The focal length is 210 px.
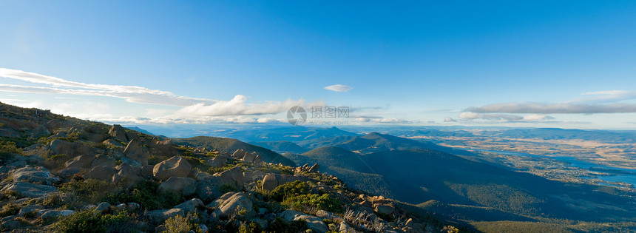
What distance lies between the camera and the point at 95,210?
8.25 metres

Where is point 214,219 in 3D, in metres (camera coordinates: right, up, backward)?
(-4.98, -4.96, -10.31)

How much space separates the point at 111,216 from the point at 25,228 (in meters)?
2.48

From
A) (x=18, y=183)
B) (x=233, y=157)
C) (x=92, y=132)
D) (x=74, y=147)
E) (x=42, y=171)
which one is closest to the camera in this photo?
(x=18, y=183)

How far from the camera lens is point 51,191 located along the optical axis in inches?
412

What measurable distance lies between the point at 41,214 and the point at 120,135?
1058 inches

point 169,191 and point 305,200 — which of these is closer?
point 169,191

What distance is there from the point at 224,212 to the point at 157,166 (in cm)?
844

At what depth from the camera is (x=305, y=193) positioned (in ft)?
59.6

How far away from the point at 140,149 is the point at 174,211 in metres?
17.1

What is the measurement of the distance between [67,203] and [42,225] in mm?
2136

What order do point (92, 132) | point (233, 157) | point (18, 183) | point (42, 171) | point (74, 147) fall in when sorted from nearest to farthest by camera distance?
point (18, 183)
point (42, 171)
point (74, 147)
point (92, 132)
point (233, 157)

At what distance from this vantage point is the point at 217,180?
15844 millimetres

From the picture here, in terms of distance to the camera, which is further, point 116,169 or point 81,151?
point 81,151

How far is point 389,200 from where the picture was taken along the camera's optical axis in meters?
29.0

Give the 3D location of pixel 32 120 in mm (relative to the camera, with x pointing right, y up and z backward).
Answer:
(-39652, -616, -29625)

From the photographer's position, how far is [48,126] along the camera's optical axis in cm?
2677

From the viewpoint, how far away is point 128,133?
106 feet

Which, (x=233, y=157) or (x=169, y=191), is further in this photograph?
(x=233, y=157)

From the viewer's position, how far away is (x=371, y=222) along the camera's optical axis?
1445cm

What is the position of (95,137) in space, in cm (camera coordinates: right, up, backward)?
(-2647, -247, -2544)

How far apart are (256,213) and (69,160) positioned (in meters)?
15.4

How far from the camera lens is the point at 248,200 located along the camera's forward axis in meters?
11.8
